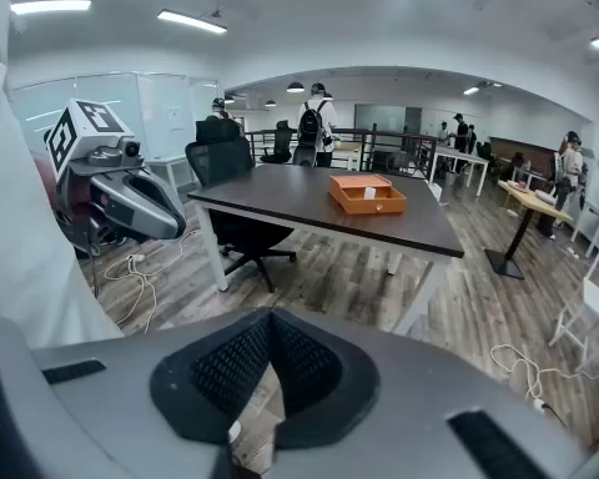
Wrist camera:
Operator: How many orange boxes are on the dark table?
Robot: One
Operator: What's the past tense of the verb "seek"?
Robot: Sought
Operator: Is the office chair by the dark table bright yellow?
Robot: No, it's black
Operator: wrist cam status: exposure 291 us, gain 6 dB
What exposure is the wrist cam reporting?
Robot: The wrist cam is reporting an exposure of 291 us.
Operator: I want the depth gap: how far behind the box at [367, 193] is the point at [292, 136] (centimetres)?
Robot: 288 centimetres
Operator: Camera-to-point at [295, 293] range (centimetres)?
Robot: 138 centimetres
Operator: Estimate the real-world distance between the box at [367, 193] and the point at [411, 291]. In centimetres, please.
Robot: 105 centimetres
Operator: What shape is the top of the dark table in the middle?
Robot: Rectangular
